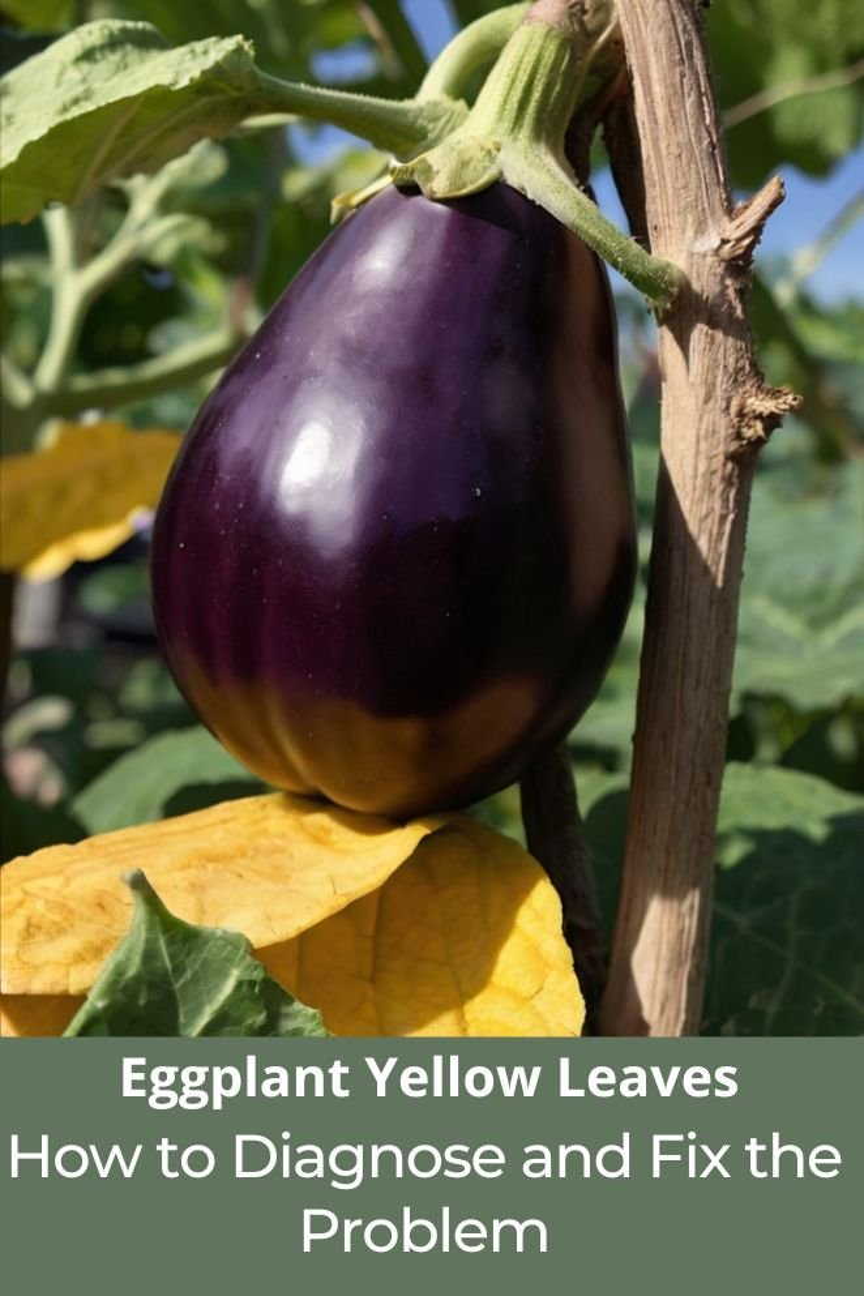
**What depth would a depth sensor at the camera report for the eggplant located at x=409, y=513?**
21.2 in

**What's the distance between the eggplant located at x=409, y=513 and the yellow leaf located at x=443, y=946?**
4.2 in

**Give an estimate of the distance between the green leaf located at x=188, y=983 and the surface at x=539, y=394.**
6.1 in

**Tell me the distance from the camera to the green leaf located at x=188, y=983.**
20.2 in

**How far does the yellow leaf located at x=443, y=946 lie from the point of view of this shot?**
22.4 in

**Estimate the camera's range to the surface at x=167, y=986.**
20.1 in

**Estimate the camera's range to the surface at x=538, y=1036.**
21.0 in

